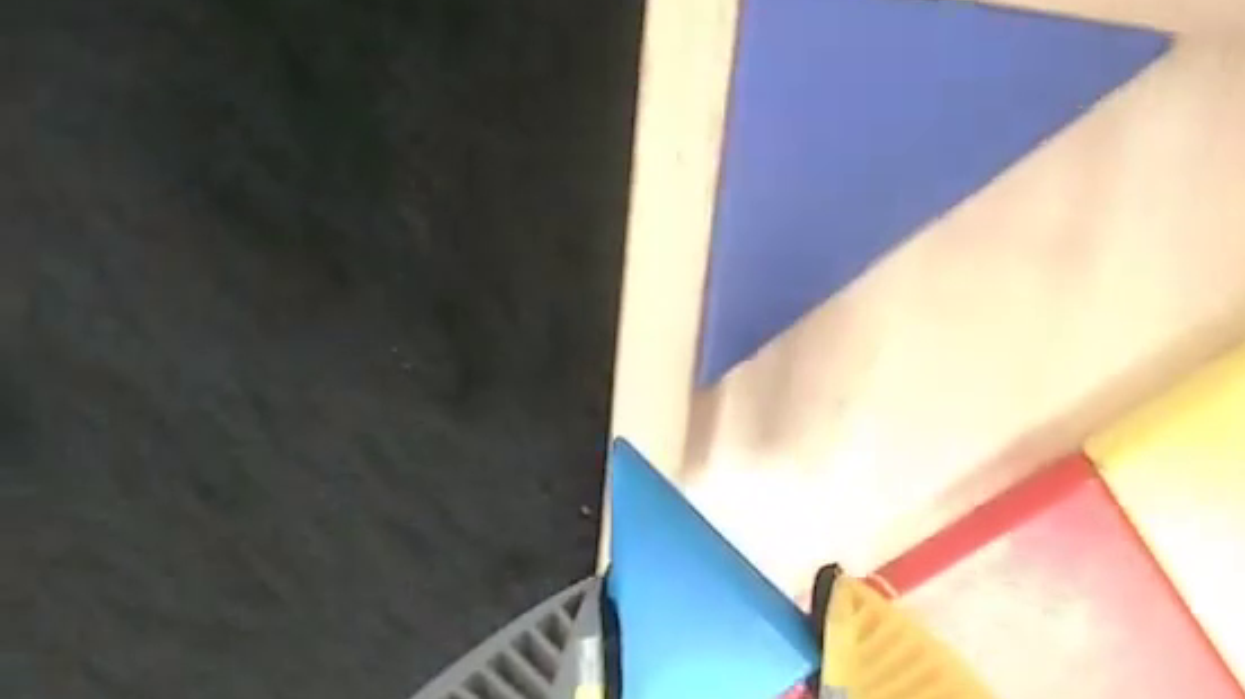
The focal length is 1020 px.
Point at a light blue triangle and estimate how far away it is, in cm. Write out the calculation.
Position in the image: (689, 639)
Endpoints: (605, 631), (815, 631)
Span in pixels = 815 - 605 = 210 px
True span: about 2.4 cm
Distance = focal length * true span / span in pixels = 1020 * 2.4 / 210 = 11.7 cm
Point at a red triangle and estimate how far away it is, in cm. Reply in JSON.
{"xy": [1083, 650], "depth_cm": 14.5}
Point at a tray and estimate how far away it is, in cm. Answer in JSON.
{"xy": [643, 267], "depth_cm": 12.4}
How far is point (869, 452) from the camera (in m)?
0.136
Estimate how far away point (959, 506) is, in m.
0.139
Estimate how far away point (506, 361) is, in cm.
13.6
